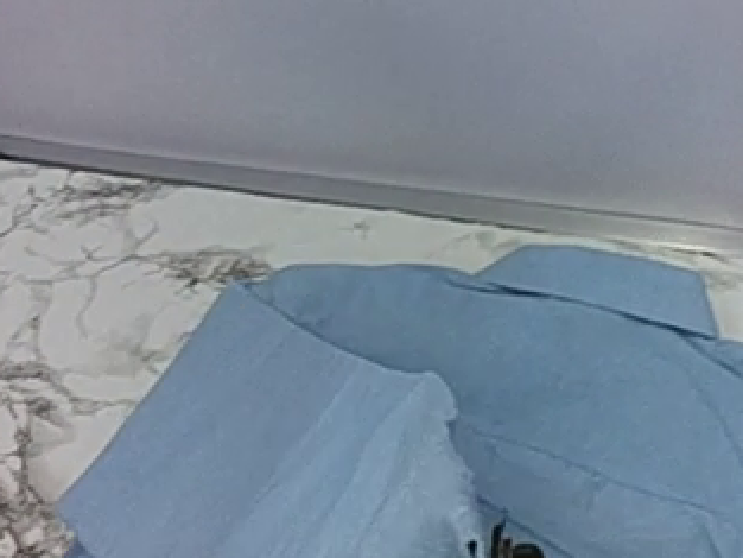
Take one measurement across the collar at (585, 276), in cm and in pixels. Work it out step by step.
Real size ≈ 13.1 cm
Edge pixels: (503, 258), (707, 305)
Apparent size = √((707 − 503)² + (305 − 258)²) = 209 px
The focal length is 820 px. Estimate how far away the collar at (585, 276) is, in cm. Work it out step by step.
Depth = focal length × real size ÷ apparent size = 820 × 13.1 ÷ 209 = 51.4 cm
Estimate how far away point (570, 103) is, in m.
0.487
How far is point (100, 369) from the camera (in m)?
0.530
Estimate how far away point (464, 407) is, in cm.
45.9
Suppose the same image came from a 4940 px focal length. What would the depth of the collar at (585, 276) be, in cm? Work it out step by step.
Depth = focal length × real size ÷ apparent size = 4940 × 13.1 ÷ 209 = 309.6 cm
